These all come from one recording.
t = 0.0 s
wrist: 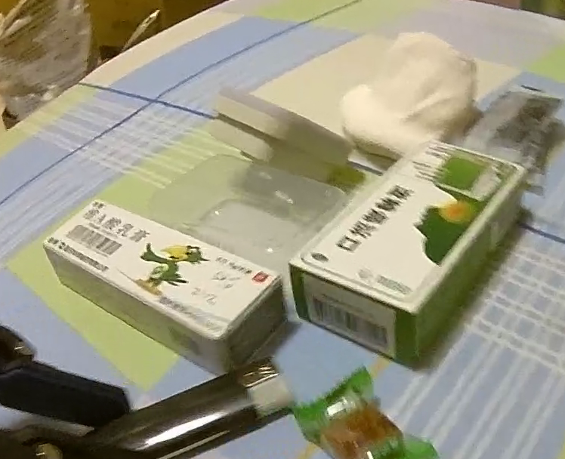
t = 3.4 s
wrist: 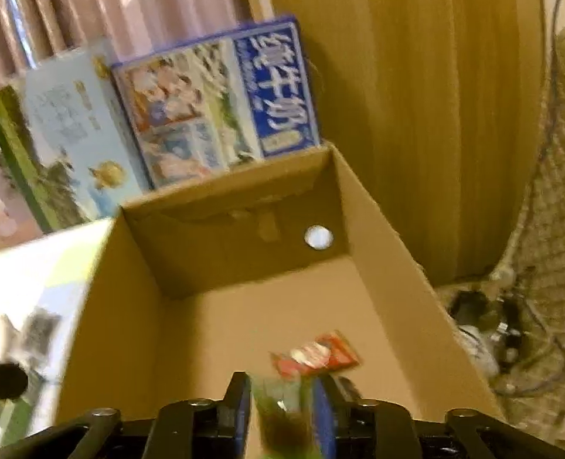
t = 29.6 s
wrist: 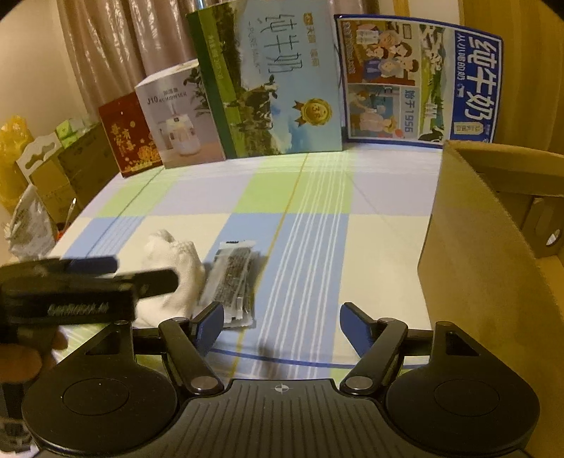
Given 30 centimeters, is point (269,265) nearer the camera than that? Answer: yes
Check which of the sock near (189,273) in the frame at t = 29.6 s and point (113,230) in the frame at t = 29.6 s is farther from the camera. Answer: point (113,230) in the frame at t = 29.6 s
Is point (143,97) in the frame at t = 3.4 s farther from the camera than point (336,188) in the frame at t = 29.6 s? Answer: yes
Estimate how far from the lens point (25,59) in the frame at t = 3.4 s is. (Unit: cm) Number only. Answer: 130
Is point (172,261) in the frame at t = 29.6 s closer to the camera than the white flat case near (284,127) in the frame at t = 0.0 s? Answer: yes
